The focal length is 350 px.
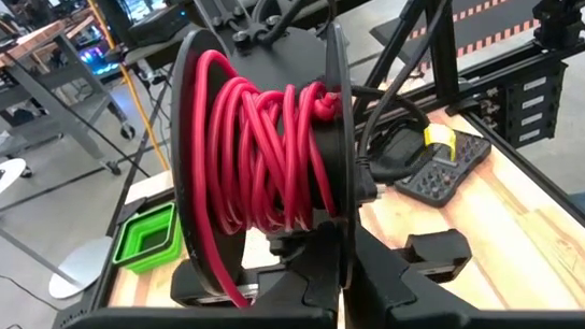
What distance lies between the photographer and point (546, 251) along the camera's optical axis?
1.348ft

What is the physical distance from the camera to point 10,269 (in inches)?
93.18

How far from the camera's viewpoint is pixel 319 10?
3.194ft

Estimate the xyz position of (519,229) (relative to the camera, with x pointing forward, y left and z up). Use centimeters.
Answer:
(44.6, -30.6, -8.7)

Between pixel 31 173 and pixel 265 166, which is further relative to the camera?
pixel 31 173

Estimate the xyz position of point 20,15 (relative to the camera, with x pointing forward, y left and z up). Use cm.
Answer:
(322.0, 238.8, 131.0)

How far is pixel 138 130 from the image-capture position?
3267 mm

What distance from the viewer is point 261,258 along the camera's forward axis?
1.888ft

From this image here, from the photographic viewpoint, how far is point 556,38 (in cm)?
65.7

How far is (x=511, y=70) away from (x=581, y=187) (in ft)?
2.92

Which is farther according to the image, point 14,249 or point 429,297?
point 14,249

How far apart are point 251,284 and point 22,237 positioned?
3176mm

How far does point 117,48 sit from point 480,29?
7.727 ft

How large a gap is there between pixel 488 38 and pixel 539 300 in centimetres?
236.5

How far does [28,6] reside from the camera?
3309 millimetres

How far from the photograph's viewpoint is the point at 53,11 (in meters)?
3.25

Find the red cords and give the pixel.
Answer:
[259,158]

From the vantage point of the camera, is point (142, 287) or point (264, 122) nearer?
point (264, 122)
